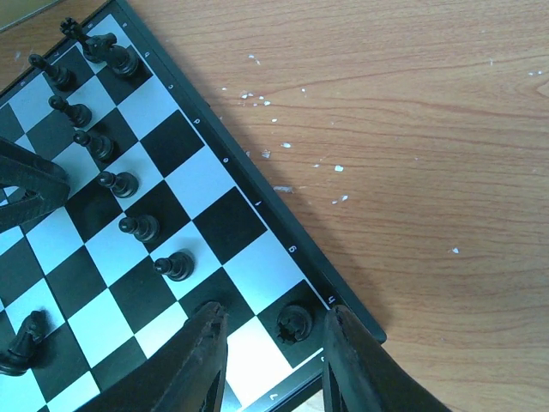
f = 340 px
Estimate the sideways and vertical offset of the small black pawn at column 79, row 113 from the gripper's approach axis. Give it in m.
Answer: Move 0.127m to the left and 0.026m up.
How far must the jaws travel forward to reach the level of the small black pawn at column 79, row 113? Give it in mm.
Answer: Still 142mm.
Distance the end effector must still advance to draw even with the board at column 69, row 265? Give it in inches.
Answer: About 3.5in.
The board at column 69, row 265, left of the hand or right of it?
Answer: Confirmed: left.
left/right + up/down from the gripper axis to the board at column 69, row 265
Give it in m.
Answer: You'd move 0.126m to the left and 0.052m down.
